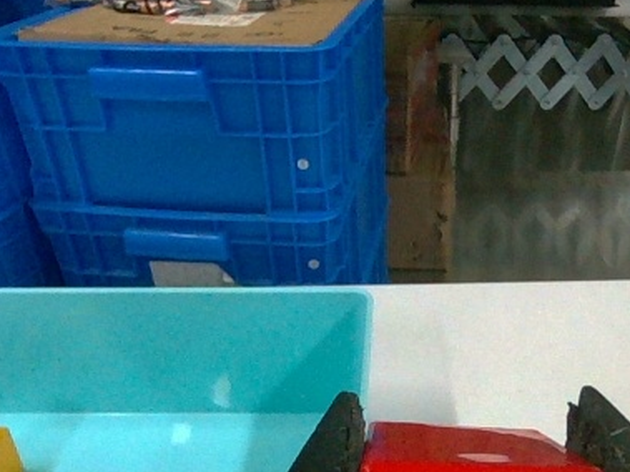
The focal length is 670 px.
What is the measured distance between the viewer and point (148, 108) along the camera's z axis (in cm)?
63.8

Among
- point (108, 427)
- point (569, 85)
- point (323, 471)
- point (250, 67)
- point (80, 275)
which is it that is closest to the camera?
point (323, 471)

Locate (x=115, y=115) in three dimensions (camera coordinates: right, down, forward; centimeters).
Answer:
(-18.0, -10.9, 64.8)

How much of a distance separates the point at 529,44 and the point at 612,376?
1.149 meters

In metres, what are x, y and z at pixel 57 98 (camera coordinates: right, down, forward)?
(-0.233, -0.124, 0.653)

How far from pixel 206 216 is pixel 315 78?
6.93 inches

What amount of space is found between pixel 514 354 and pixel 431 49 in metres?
0.789

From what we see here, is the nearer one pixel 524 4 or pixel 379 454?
pixel 379 454

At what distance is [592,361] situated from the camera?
1.669 feet

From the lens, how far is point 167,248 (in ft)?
2.257

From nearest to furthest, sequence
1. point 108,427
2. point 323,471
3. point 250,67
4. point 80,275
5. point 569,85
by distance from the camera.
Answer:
point 323,471, point 108,427, point 250,67, point 80,275, point 569,85

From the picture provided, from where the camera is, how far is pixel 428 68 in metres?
1.162

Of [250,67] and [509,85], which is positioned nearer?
[250,67]

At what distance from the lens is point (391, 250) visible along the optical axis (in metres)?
1.131

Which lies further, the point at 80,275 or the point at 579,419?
the point at 80,275

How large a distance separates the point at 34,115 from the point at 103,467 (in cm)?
36.7

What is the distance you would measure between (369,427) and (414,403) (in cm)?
40.1

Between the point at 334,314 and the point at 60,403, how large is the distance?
209 millimetres

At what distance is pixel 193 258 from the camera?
2.253ft

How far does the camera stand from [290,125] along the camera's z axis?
0.616 m

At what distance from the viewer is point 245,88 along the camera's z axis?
23.93 inches

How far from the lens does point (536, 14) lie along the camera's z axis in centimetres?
148.6

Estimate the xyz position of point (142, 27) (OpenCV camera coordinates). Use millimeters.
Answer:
(-180, -219, 749)
